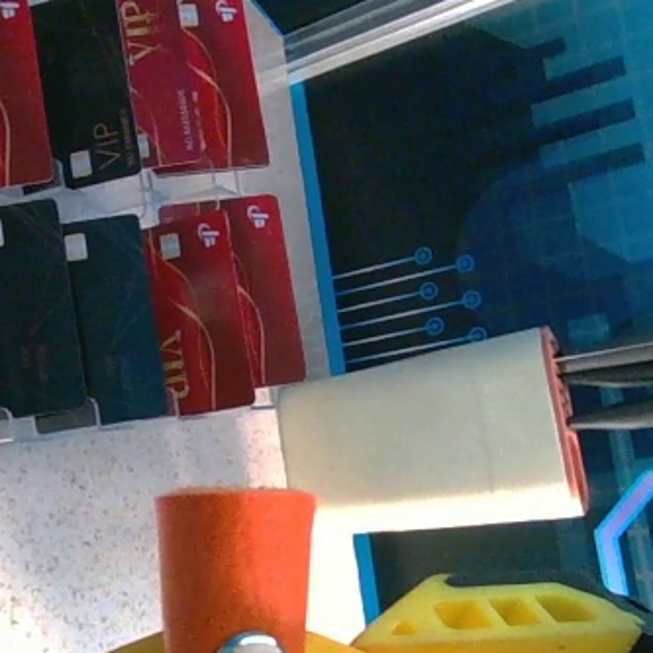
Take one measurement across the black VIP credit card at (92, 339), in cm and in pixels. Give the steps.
Actual size ≈ 8.4 cm
Edges: (78, 223), (103, 423)
Size in the image = sqrt((103 - 78)^2 + (423 - 223)^2) = 202 px
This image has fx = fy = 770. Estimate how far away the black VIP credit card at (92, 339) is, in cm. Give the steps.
Distance = focal length * actual size / size in the image = 770 * 8.4 / 202 = 32.0 cm
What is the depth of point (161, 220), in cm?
33.9
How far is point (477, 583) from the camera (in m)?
0.170
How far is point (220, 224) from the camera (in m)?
0.334
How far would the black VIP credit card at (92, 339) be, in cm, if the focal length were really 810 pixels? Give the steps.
Distance = focal length * actual size / size in the image = 810 * 8.4 / 202 = 33.7 cm
